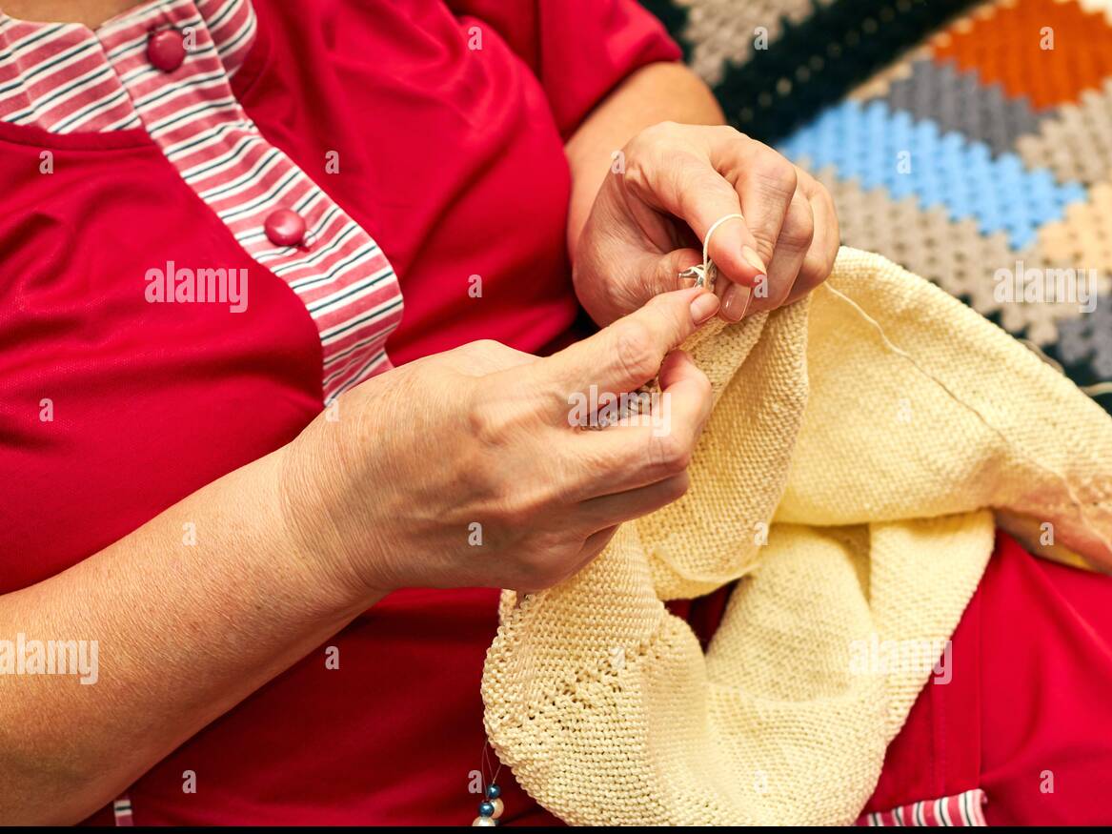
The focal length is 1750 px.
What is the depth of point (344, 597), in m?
0.566
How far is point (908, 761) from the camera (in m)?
0.650
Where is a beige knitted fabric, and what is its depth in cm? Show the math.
Location: (809, 560)
Opposite edges: (536, 799), (1037, 362)
Size in the image = sqrt((1037 - 536)**2 + (799 - 362)**2) = 665 px
True size ~ 25.0 cm
Distance = focal length * true size / size in the image = 1750 * 25.0 / 665 = 65.8 cm
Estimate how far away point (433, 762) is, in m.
0.623
